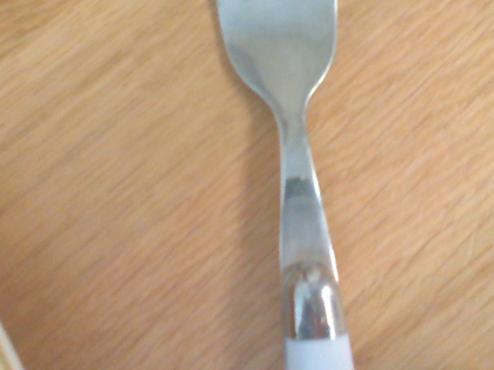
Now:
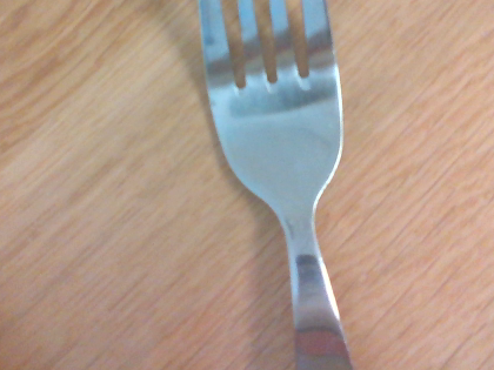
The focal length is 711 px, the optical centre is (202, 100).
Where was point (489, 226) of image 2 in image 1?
[462, 132]
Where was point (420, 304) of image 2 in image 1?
[395, 199]
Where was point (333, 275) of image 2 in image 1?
[318, 169]
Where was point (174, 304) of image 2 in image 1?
[170, 187]
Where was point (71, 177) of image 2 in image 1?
[81, 65]
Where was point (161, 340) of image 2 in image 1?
[156, 218]
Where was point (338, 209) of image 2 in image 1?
[326, 109]
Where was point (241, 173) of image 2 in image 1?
[241, 69]
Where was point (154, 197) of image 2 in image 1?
[158, 89]
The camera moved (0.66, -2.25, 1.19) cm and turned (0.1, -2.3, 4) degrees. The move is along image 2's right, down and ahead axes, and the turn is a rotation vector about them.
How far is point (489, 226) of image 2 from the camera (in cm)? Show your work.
Same point in image 1: (462, 132)
Lens distortion: small
Without the rotation = (462, 132) rotated by (-0.1, 2.3, -4) degrees = (497, 114)
Shift in y = 114 - 226 = -112 px
Pixels from centre = 114 - 100 = 14 px
Depth = (focal length * move down - pixels from centre * move ahead) / shift = (711 * (-2.25) - 14 * 1.19) / (-112) = (-1599.75 - 16.66) / (-112) = -1616.41 / (-112) = 14.4 cm
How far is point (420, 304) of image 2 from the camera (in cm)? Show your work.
Same point in image 1: (395, 199)
Lens distortion: small
Without the rotation = (395, 199) rotated by (-0.1, 2.3, -4) degrees = (433, 187)
Shift in y = 187 - 304 = -117 px
Pixels from centre = 187 - 100 = 87 px
Depth = (focal length * move down - pixels from centre * move ahead) / shift = (711 * (-2.25) - 87 * 1.19) / (-117) = (-1599.75 - 103.53) / (-117) = -1703.28 / (-117) = 14.6 cm
